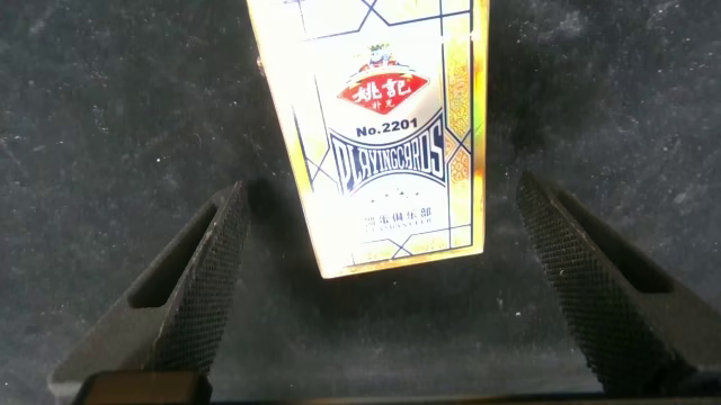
Measured from the camera, the point at (167, 27) is 103 millimeters away.
The straight-line distance between the point at (691, 300) and the point at (260, 188) is 118 millimeters.
The point at (62, 191) appears at a camera distance of 125 millimeters.
Between the point at (691, 300) and the point at (436, 345), the one more in the foreground is the point at (691, 300).
